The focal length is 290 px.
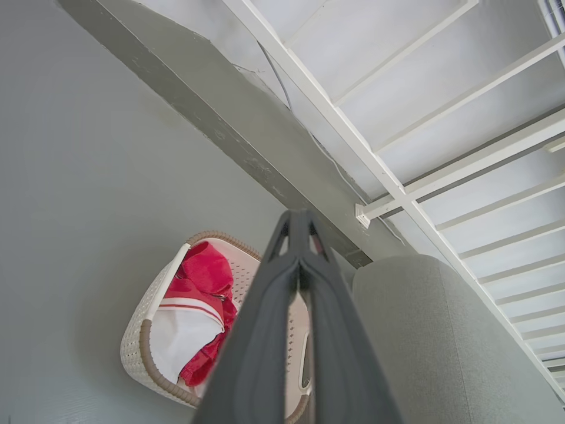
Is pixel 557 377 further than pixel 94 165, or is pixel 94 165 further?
pixel 557 377

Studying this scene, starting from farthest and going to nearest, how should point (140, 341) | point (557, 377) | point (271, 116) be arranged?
point (557, 377), point (271, 116), point (140, 341)

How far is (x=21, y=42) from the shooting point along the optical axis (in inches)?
19.08

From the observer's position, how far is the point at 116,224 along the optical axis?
48.6cm

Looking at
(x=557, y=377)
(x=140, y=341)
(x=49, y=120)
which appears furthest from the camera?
(x=557, y=377)

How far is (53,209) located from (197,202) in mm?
257

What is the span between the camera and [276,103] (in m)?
0.930

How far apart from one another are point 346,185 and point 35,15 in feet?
3.078

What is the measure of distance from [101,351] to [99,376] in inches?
1.25

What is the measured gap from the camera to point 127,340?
0.378 metres

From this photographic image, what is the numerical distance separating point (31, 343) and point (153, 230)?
23.2 centimetres

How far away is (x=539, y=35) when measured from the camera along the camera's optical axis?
729 mm

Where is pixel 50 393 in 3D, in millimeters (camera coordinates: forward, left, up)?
(347, 284, -223)

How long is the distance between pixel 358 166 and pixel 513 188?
56.7cm

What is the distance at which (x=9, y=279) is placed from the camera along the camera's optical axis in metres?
0.361

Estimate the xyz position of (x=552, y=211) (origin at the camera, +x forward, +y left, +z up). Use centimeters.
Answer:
(97.7, -96.3, 0.0)

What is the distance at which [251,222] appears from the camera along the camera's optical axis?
721 mm

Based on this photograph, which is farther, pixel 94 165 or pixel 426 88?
pixel 426 88

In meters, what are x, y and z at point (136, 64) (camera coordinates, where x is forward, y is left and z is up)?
(0.630, 0.326, 0.331)

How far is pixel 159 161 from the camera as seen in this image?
1.964 ft

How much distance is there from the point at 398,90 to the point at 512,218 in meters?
0.639

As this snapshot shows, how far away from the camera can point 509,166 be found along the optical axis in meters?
0.974
